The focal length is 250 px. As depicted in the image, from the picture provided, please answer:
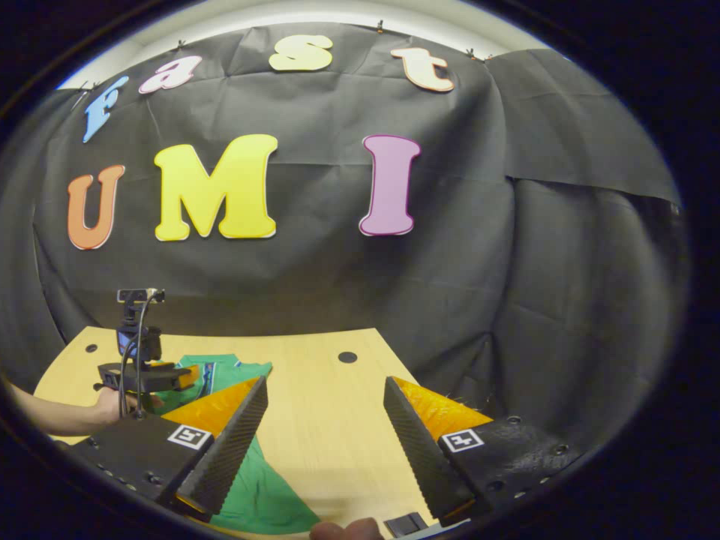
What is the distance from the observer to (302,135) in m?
0.519

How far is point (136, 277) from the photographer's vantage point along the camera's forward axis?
1.492 feet

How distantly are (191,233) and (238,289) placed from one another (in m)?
0.214

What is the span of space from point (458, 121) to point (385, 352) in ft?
2.782

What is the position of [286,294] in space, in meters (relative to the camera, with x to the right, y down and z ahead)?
(-0.197, 0.074, 0.618)

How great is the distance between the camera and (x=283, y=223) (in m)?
0.556

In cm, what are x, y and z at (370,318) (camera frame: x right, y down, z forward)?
(3.4, 17.3, 74.6)

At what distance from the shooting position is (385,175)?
57.8cm

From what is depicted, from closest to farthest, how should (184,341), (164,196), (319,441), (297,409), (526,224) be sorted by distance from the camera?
(319,441) < (297,409) < (164,196) < (184,341) < (526,224)

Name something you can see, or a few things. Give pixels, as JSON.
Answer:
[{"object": "forearm", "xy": [61, 411]}, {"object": "shirt", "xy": [256, 495]}]

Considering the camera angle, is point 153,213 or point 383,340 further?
point 383,340

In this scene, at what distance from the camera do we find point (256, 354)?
1.835 feet

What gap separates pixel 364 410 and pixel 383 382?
10.6 cm

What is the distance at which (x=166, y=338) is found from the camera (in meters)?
0.526

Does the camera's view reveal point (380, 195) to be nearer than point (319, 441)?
No

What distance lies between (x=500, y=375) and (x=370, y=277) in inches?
22.95

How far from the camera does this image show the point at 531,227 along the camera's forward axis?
579mm

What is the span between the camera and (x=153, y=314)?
19.85 inches
